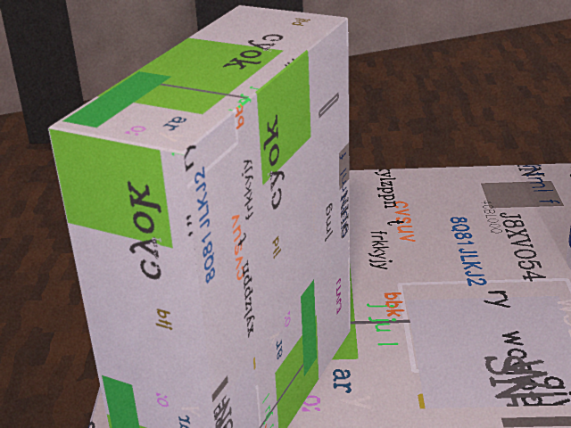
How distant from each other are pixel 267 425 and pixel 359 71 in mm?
2382

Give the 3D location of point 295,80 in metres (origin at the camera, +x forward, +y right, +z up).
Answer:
(0.411, 0.005, 0.062)

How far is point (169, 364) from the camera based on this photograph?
0.40 metres

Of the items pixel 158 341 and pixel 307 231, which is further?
pixel 307 231

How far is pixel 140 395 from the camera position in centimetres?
41.8

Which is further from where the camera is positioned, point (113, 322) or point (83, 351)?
point (83, 351)

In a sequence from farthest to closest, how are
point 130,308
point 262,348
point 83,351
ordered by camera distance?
point 83,351 → point 262,348 → point 130,308

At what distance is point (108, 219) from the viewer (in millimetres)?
368

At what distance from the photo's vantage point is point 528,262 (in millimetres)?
618

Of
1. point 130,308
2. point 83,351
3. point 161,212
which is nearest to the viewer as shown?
point 161,212

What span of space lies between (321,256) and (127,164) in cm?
16.8

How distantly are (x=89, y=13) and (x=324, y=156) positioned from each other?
7.323ft

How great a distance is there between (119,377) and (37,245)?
64.29 inches

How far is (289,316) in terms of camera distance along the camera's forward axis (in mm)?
462

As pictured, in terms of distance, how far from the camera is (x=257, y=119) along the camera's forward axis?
382 mm

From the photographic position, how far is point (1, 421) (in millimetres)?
1507

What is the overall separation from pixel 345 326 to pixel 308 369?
57 mm

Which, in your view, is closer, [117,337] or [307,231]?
[117,337]

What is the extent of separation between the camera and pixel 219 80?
39.0 centimetres

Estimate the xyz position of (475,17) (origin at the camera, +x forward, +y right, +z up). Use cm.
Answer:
(296.8, 63.8, 66.2)

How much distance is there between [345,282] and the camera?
1.753ft

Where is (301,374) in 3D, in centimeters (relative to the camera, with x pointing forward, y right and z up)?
(49.5, 0.9, -9.0)

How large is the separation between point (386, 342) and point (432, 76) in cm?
225.1
